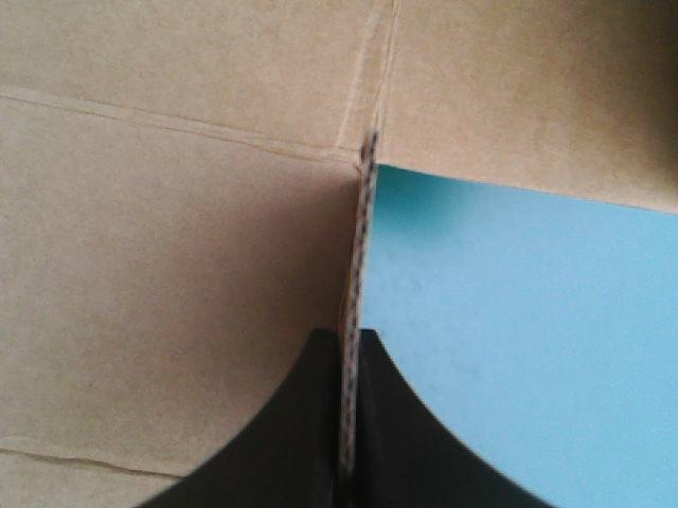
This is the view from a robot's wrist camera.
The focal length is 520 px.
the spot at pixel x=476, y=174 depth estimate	9.7 inches.
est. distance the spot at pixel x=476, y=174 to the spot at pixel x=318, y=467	7.9 inches.
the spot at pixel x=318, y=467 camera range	2.7 inches.
